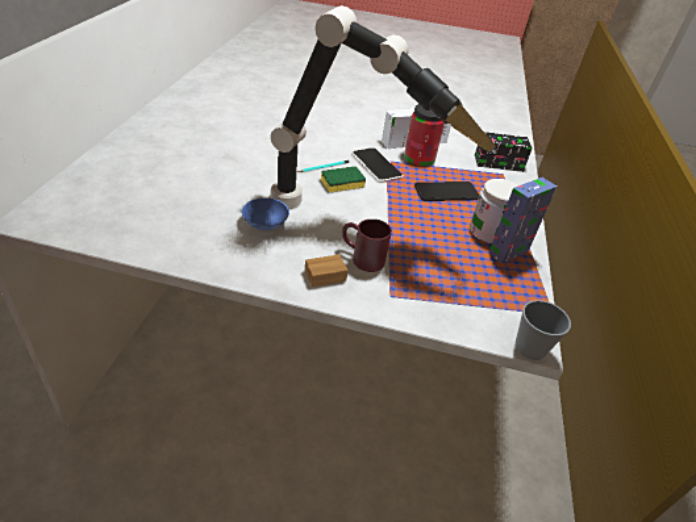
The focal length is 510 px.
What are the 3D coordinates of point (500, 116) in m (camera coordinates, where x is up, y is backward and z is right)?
(0.462, -1.639, 0.487)

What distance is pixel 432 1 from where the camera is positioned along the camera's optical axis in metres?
2.284

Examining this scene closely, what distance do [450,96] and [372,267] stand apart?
348 millimetres

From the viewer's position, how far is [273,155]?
1.312m

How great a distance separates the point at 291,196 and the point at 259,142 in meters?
0.308

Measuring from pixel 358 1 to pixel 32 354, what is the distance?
78.22 inches

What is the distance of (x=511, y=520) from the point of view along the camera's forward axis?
138.7 centimetres

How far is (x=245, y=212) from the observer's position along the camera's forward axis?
108.6 centimetres

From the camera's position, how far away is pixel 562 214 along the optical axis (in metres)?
2.110

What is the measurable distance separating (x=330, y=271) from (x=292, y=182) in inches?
10.33

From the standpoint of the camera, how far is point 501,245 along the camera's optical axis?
106.3cm

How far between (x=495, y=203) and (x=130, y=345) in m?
1.240

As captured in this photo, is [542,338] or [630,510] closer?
[542,338]

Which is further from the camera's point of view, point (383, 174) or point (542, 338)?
point (383, 174)

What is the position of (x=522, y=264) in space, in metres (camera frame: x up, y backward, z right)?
(-0.008, -1.086, 0.366)

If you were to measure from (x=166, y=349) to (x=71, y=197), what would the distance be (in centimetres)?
71.4

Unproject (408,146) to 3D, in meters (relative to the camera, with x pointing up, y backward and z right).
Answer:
(0.298, -1.331, 0.157)

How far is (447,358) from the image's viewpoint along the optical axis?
69.73 inches

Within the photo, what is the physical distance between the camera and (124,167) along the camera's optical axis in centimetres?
120.1

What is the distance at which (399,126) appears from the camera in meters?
1.366
